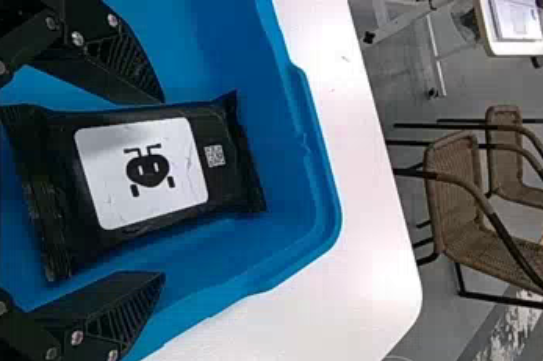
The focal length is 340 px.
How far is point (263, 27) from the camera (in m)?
0.216
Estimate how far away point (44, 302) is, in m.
0.184
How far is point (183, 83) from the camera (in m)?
0.248
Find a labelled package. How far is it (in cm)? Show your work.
Location: (127, 171)
Edges: (26, 195), (242, 132)
Apparent size = sqrt((242 - 26)^2 + (195 - 132)^2) = 225 px
True size: about 13.5 cm
Depth = focal length * true size / apparent size = 340 * 13.5 / 225 = 20.4 cm
